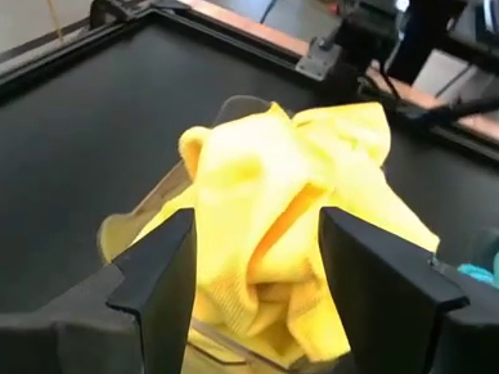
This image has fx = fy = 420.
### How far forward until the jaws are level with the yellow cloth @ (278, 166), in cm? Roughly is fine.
15 centimeters

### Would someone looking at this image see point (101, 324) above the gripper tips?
no

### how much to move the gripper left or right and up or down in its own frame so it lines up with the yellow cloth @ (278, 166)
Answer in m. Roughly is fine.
0.03 meters to the right, then 0.04 meters down

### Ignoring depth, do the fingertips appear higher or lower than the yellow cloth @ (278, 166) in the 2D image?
lower

